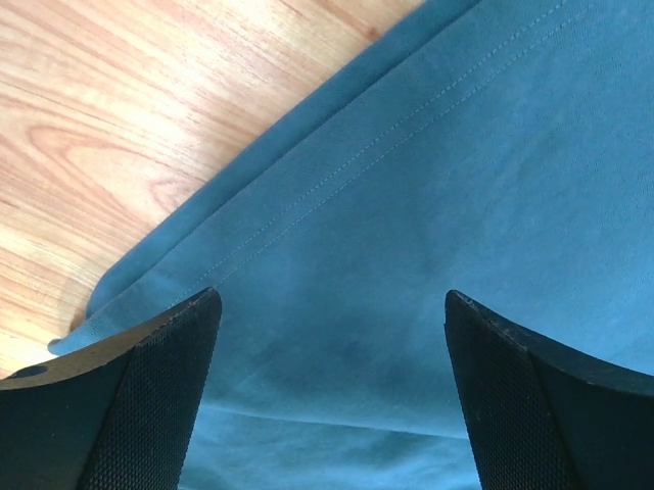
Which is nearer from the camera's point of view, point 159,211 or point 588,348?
point 159,211

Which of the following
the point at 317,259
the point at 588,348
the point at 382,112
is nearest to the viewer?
the point at 382,112

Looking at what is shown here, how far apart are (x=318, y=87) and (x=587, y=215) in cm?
11.4

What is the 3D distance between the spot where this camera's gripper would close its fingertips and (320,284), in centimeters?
1.5

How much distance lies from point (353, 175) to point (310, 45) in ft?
0.146

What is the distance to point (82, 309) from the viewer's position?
16.6 centimetres

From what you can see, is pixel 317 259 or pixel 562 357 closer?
pixel 562 357

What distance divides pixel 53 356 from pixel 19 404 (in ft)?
0.485

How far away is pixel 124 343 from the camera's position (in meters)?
0.093

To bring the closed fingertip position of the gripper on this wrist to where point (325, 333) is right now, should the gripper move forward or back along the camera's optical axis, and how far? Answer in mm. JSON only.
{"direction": "forward", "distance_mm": 21}

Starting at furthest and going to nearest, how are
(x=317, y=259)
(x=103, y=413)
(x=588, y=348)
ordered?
(x=588, y=348) > (x=317, y=259) > (x=103, y=413)

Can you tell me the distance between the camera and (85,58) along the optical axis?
125 mm

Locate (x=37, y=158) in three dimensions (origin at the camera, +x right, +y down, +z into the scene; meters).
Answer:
(-0.104, -0.031, 0.138)

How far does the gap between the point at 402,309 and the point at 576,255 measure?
0.075 meters

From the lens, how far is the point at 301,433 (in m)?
0.181

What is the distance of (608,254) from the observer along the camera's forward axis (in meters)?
0.162

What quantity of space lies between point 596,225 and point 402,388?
0.105 meters

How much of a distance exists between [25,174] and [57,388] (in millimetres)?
112

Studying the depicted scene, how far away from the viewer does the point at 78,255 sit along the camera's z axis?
15.5 centimetres

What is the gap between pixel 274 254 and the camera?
15.6 centimetres

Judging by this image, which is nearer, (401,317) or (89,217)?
(89,217)

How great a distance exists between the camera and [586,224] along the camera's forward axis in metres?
0.156

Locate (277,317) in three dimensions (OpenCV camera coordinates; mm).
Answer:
(-24, 29, 167)

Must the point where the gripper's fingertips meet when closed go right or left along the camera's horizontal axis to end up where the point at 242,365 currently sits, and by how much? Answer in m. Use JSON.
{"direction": "left", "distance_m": 0.037}

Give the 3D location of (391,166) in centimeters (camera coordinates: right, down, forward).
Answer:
(2.1, -2.9, 14.3)

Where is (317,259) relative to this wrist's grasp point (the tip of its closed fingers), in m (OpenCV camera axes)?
(-0.005, -0.016, 0.009)

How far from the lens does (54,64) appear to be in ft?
0.412
